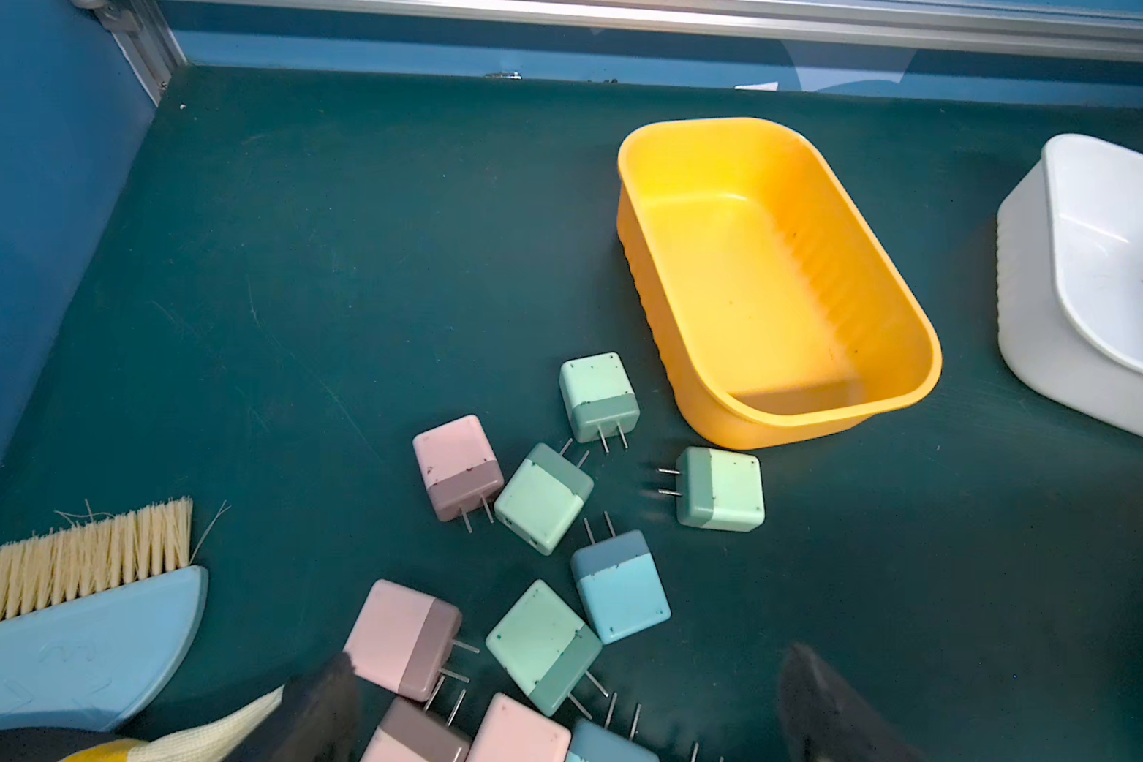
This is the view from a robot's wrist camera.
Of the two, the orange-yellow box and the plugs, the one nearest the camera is the plugs.
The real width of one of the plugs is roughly 1.6 inches.
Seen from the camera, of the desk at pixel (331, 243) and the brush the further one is the desk.
